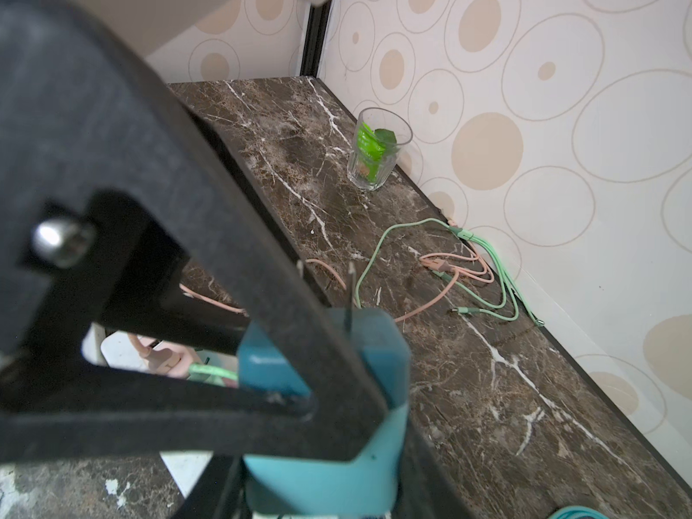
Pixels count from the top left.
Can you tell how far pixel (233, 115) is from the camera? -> 47.7 centimetres
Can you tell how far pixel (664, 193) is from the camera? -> 33.7 centimetres
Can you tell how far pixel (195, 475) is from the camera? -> 21.0 centimetres
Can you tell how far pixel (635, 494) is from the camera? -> 33.8 centimetres
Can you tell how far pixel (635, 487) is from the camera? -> 34.3 centimetres
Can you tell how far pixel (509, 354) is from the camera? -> 38.8 centimetres
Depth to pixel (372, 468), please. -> 7.0 centimetres
